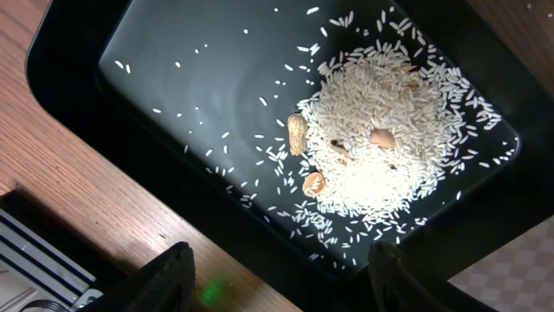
**What is the black tray @ <200, 69>'s position relative to the fingertips, in the tool frame? Report lengths in millimetres.**
left 51, up 42, forward 119

